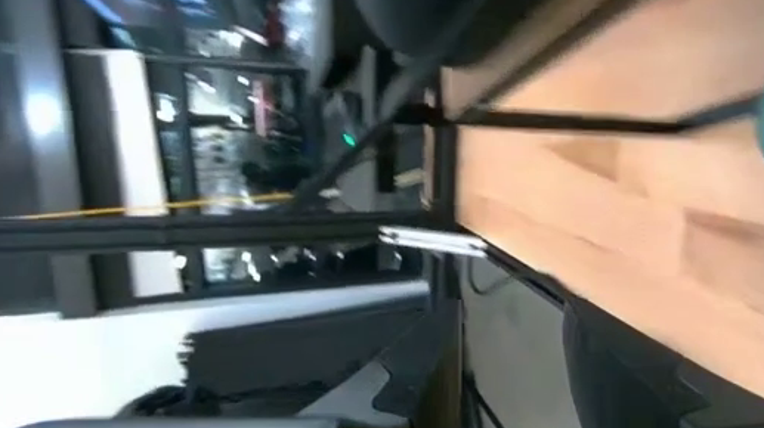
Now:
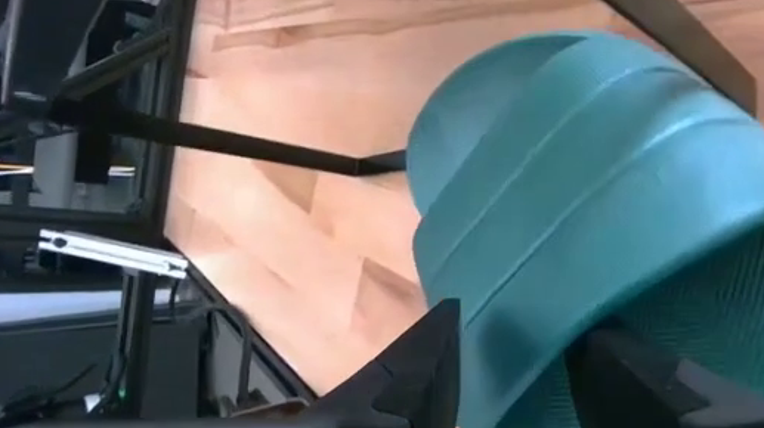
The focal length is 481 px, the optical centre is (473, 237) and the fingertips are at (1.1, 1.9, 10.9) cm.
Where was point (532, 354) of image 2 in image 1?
out of view
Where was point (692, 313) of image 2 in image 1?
out of view
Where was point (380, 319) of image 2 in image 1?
[715, 261]
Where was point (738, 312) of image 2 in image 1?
out of view
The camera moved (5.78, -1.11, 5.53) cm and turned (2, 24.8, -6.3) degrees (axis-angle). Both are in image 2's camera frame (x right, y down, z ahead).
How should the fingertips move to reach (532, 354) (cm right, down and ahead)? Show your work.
In image 1: out of view, so can't triangulate
Depth by eye ~ 9.5 cm
Right of the camera = (x - centre x) * depth / focal length = (532 - 473) * 9.5 / 481 = 1.2 cm
Down from the camera = (y - centre y) * depth / focal length = (354 - 237) * 9.5 / 481 = 2.3 cm
From the fingertips = (right, down, depth) - fingertips = (1.2, 2.3, 9.5) - (1.1, 1.9, 10.9) = (0.1, 0.4, -1.4) cm
Between the fingers? yes
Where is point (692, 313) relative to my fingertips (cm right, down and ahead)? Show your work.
In image 1: out of view, so can't triangulate
Depth by eye ~ 10.5 cm
Right of the camera = (x - centre x) * depth / focal length = (692 - 473) * 10.5 / 481 = 4.8 cm
Down from the camera = (y - centre y) * depth / focal length = (313 - 237) * 10.5 / 481 = 1.7 cm
From the fingertips = (right, down, depth) - fingertips = (4.8, 1.7, 10.5) - (1.1, 1.9, 10.9) = (3.7, -0.2, -0.4) cm
Between the fingers? maybe
